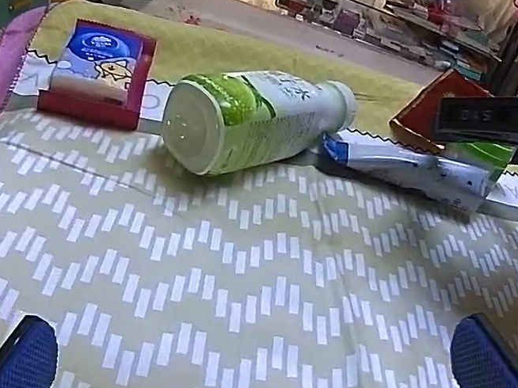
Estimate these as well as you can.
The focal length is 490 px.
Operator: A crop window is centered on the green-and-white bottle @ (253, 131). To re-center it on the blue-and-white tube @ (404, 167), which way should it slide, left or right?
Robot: right
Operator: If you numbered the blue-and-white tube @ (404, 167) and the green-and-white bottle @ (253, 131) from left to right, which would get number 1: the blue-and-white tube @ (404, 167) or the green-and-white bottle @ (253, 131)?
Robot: the green-and-white bottle
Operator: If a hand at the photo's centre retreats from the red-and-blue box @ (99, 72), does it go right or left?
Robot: right
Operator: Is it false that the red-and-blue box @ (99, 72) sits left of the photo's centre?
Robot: no
